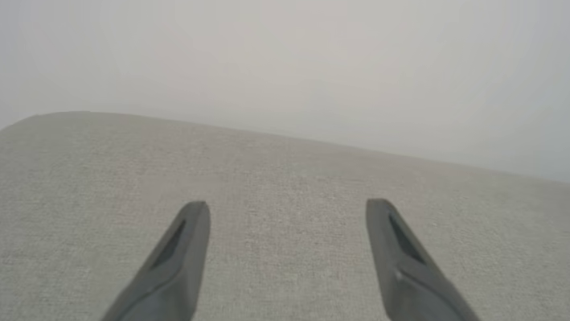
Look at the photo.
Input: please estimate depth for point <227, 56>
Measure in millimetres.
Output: 609 millimetres
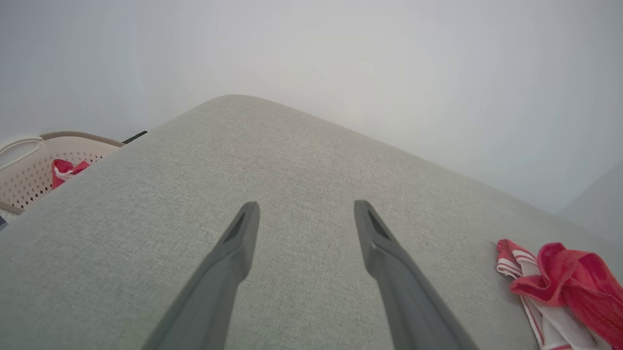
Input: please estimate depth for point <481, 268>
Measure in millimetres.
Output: 273 millimetres
